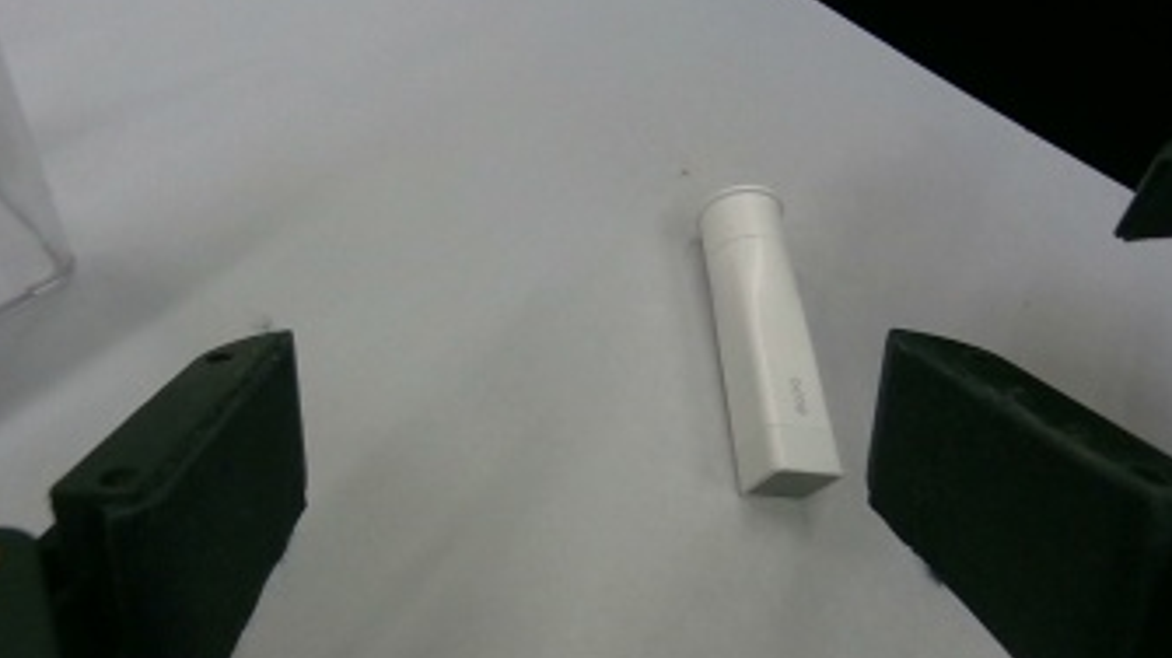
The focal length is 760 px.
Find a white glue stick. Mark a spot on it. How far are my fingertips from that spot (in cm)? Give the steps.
Where the fingertips would meet: pixel (592, 369), depth ≈ 11.4 cm
White glue stick: pixel (788, 467), depth ≈ 18.3 cm
Forward = object depth - fingertip depth = 18.3 - 11.4 = 6.9 cm
Right of the fingertips ≈ 5.3 cm
Down from the fingertips ≈ 2.8 cm
Distance = √(forward² + right² + down²) = √(6.9² + 5.3² + 2.8²) = 9.1 cm
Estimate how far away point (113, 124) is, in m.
0.216
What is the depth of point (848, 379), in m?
0.231
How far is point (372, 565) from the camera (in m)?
0.166
